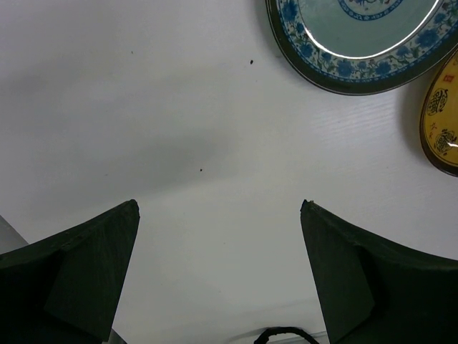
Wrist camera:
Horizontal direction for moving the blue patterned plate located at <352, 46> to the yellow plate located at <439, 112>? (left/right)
right
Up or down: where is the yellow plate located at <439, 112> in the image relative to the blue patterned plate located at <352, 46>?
down
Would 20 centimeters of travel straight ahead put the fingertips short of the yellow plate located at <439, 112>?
no
